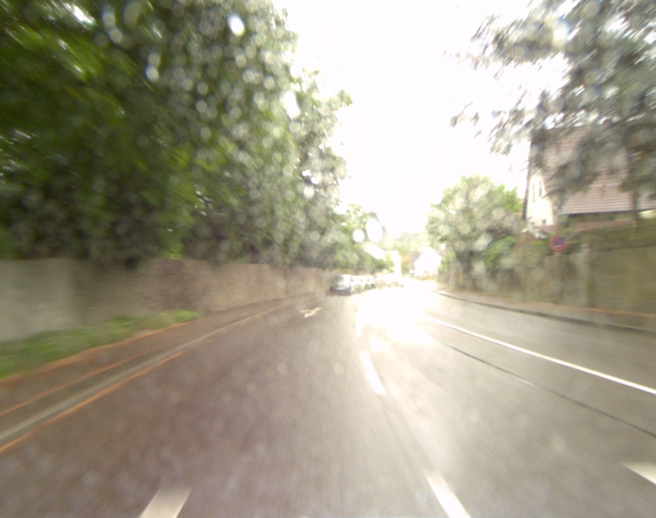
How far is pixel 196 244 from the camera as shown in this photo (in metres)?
20.5

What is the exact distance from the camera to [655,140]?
1931 cm

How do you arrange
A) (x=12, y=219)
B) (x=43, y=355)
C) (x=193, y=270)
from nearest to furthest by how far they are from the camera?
(x=43, y=355), (x=12, y=219), (x=193, y=270)

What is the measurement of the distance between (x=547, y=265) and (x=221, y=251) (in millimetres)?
14166

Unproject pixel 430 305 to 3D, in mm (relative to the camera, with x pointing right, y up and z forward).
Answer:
(4680, -2205, 22444)

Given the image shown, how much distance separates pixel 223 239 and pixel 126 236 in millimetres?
8238

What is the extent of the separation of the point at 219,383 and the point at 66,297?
6.54 meters

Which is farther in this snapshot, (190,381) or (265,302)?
(265,302)

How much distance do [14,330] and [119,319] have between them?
393cm

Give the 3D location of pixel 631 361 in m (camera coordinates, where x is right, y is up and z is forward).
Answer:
(5.43, -1.86, 8.84)

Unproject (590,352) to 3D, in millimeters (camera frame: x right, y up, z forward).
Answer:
(5183, -1876, 9716)

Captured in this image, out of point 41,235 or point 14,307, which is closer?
point 14,307

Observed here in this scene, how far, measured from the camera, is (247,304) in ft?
82.5

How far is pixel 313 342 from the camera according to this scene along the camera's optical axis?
38.7 ft

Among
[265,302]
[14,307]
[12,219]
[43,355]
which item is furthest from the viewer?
[265,302]

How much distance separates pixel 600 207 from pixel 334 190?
1866 cm

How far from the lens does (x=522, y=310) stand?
18.4m

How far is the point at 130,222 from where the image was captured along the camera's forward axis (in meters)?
13.8

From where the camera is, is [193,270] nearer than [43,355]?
No

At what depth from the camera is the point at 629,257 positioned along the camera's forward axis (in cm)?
1556

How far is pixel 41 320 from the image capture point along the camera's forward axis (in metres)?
11.0

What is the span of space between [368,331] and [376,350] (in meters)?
3.29

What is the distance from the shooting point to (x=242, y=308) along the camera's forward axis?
2285 centimetres
